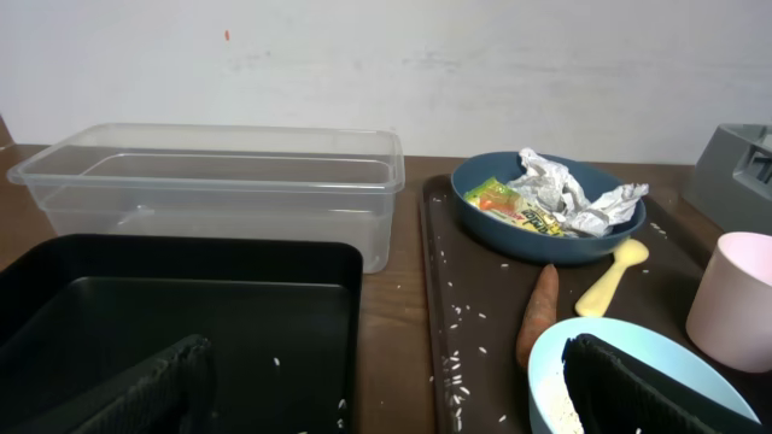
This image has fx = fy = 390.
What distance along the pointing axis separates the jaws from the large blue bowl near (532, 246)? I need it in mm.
Something like 246 mm.
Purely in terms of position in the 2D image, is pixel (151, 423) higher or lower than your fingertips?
In the 2D image, pixel (151, 423) appears lower than the fingertips.
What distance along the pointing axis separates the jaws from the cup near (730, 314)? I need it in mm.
Something like 146 mm.
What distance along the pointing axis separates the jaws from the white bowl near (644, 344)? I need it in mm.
Something like 122 mm.
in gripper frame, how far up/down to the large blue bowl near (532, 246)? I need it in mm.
The gripper should go 113 mm down.
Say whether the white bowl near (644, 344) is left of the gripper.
No
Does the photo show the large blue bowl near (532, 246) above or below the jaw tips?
The large blue bowl near (532, 246) appears above the jaw tips in the photo.
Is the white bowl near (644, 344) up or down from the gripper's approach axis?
Shift down.
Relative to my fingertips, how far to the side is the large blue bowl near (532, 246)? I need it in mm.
Best guess: 134 mm right.
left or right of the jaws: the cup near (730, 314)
I'd say right.
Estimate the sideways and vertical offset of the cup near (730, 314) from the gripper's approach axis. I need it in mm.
Go 242 mm right and 110 mm down.
